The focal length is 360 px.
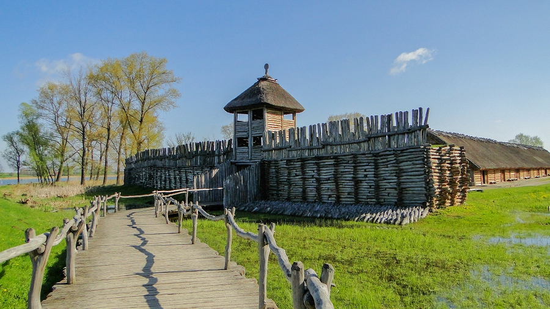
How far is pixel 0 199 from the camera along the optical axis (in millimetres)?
15109

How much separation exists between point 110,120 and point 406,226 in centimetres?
3740

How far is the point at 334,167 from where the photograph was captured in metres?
16.8

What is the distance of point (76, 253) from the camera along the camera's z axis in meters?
7.99

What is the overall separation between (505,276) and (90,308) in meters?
6.71

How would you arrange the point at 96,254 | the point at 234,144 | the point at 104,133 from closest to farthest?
the point at 96,254 < the point at 234,144 < the point at 104,133

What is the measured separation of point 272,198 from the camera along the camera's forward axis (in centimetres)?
2000

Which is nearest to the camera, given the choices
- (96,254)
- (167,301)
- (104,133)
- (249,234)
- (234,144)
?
(167,301)

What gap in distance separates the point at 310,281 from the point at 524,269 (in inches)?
226

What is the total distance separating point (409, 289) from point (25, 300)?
7.16 metres

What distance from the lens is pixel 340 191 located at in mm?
16562

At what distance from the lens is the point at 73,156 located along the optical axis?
131 ft

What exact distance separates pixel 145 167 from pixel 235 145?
1484cm

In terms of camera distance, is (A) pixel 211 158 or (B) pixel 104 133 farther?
(B) pixel 104 133

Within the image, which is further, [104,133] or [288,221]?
[104,133]

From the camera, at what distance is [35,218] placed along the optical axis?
14203 millimetres

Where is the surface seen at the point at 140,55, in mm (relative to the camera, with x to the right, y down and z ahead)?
(-14382, -10534, 37906)

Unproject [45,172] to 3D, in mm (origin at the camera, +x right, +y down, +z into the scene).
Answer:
(-24875, 1954, 38500)

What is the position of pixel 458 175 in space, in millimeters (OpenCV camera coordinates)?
(7990, 917, 15453)

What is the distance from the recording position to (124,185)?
36.4 m

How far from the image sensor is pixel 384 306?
5.14 m

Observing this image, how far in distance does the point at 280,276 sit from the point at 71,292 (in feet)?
11.4

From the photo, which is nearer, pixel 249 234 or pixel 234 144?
pixel 249 234
